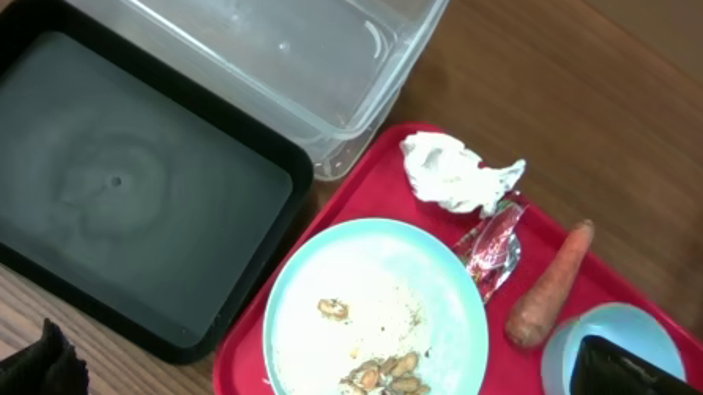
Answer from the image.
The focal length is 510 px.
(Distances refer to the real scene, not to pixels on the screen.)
spatial distance point (200, 332) to point (270, 312) = 5.6 cm.
point (632, 200) distance from viewpoint = 53.3 cm.
camera range to the white plate = 41.4 cm.
black tray (x, y) = (93, 181)
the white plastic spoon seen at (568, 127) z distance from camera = White plastic spoon not visible.
d(point (360, 66), the red serving tray seen at (248, 389)) = 29.8 cm.
